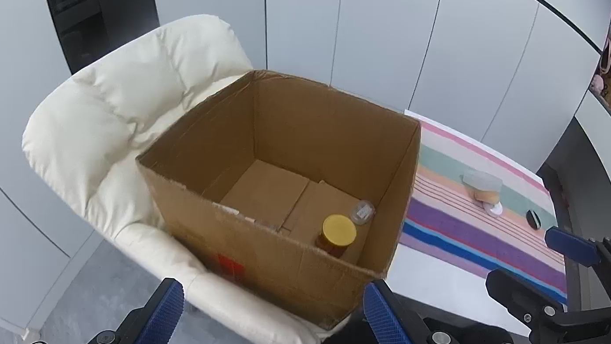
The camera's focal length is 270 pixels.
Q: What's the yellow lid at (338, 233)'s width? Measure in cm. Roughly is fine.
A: 6
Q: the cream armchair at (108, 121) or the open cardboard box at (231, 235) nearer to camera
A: open cardboard box
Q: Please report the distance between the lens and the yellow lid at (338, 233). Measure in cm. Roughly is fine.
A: 41
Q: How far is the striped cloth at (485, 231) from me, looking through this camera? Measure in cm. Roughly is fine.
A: 43
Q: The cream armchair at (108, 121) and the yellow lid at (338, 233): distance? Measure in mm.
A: 416
